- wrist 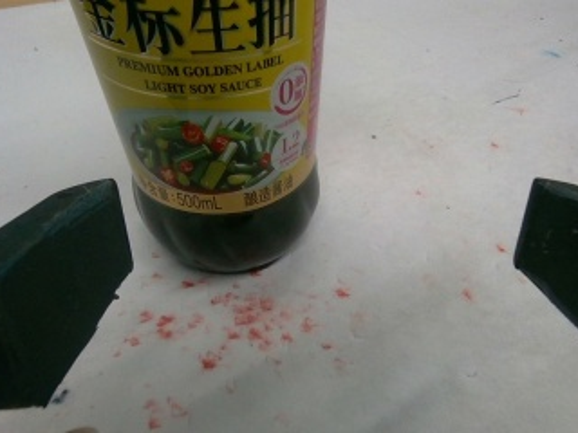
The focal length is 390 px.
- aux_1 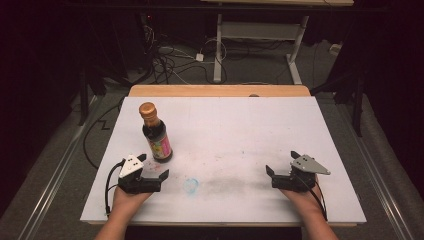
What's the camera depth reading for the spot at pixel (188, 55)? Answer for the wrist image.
roughly 11 cm

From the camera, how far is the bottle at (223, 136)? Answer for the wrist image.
roughly 13 cm

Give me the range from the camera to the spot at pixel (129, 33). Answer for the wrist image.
roughly 11 cm

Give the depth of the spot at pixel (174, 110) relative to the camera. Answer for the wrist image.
roughly 13 cm

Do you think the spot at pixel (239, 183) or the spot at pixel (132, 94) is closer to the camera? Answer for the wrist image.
the spot at pixel (132, 94)

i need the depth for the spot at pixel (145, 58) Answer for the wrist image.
roughly 12 cm

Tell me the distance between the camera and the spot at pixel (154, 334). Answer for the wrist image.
roughly 16 cm

